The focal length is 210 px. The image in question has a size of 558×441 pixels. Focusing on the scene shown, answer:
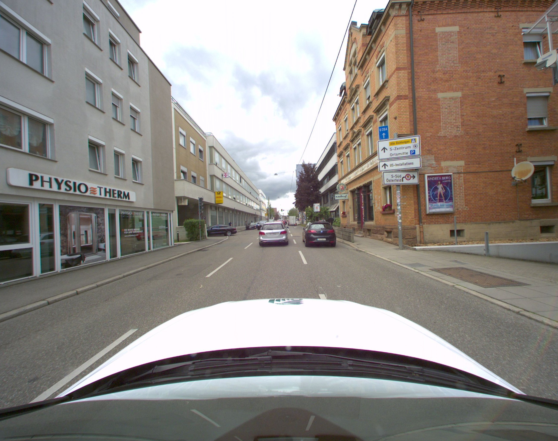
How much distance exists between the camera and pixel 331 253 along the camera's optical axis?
9.32 meters

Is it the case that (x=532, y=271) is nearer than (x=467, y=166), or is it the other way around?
(x=532, y=271)

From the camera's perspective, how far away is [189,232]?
17.4 metres

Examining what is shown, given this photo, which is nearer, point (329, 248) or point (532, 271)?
point (532, 271)

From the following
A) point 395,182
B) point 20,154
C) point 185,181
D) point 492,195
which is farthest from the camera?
point 185,181

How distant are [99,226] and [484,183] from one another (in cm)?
1781

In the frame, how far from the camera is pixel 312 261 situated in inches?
300

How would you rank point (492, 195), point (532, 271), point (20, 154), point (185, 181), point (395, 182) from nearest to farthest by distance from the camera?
1. point (532, 271)
2. point (20, 154)
3. point (395, 182)
4. point (492, 195)
5. point (185, 181)

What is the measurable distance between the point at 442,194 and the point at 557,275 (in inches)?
222

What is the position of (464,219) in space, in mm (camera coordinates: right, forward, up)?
(8697, 9990, -18)

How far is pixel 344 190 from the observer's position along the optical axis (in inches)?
723

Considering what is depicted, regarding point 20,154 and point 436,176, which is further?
point 436,176

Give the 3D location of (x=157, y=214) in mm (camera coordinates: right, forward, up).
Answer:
(-8030, 13330, 329)

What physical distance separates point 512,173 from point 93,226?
19.0 metres

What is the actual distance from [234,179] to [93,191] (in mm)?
33839

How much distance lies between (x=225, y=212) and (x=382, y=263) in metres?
32.5

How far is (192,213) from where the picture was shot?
2851 centimetres

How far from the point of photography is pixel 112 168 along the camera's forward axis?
9.71 meters

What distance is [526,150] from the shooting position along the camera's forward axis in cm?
1001

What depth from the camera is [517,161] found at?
394 inches

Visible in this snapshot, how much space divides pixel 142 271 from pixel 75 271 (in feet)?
6.84

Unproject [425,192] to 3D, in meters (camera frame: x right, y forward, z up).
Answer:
(6.79, 9.96, 1.25)

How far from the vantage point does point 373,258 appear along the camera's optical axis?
26.1ft
